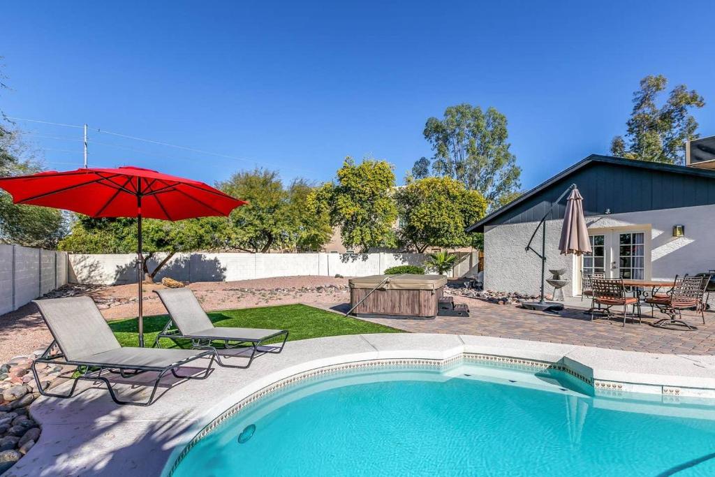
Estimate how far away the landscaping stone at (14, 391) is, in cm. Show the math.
Edges: (0, 394), (28, 386)
Actual size ≈ 31.7 cm
Size in the image = √((28 − 0)² + (394 − 386)²) = 29 px
Focal length ≈ 370 px
Depth = focal length × actual size / size in the image = 370 × 31.7 / 29 = 404.4 cm
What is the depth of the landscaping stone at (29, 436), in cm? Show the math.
Edges: (19, 447), (38, 428)
Actual size ≈ 22.5 cm
Size in the image = √((38 − 19)² + (447 − 428)²) = 27 px
Depth = focal length × actual size / size in the image = 370 × 22.5 / 27 = 308.3 cm
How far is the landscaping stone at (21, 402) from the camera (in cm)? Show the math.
Edges: (10, 408), (35, 395)
Actual size ≈ 29.0 cm
Size in the image = √((35 − 10)² + (408 − 395)²) = 28 px
Depth = focal length × actual size / size in the image = 370 × 29.0 / 28 = 383.2 cm
